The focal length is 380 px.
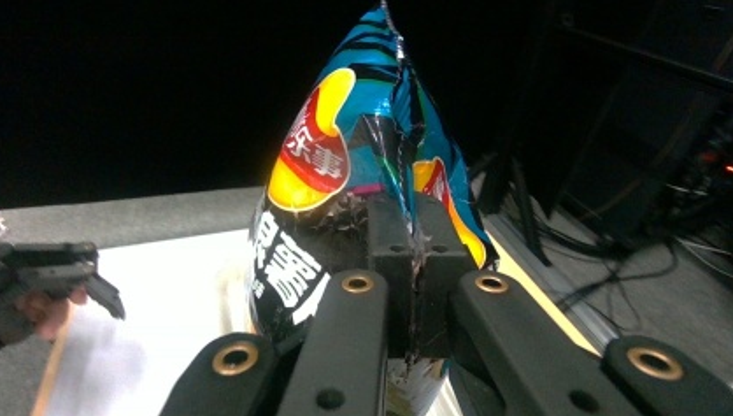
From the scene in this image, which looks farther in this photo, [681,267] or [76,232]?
[681,267]

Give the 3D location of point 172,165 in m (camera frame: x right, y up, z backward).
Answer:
(-0.661, 0.144, -1.290)

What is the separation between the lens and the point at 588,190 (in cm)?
138.1

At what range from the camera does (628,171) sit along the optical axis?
50.11 inches

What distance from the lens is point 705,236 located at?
1637mm

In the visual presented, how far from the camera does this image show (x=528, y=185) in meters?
1.498

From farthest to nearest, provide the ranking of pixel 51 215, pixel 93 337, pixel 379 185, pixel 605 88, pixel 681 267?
pixel 681 267
pixel 51 215
pixel 605 88
pixel 93 337
pixel 379 185

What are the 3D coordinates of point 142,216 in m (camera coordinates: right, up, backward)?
(-0.756, -0.030, -1.278)

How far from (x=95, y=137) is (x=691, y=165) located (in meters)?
2.103

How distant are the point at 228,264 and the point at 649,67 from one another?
3.563ft

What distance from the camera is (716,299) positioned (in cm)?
136.5

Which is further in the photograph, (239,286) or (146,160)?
(146,160)

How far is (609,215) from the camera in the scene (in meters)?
1.382

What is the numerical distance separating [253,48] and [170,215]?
2.042 feet

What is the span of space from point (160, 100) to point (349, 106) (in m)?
1.238

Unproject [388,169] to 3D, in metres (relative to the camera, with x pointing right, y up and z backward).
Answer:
(0.006, 0.010, -0.103)

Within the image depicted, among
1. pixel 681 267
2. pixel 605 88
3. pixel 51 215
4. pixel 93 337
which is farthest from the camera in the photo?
pixel 681 267

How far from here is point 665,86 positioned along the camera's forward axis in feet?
3.602

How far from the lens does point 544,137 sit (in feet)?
4.594

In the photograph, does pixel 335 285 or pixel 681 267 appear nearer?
pixel 335 285

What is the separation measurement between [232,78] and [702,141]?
1722 mm

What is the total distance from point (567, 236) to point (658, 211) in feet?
1.142

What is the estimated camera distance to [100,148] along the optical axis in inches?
46.63
